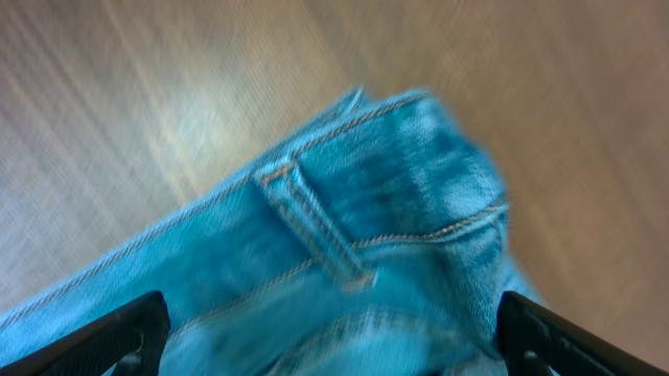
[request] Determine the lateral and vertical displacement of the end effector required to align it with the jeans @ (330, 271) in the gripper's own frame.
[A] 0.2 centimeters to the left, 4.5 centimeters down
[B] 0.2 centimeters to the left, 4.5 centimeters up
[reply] A
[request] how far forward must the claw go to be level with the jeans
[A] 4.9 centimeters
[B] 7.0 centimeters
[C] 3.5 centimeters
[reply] B
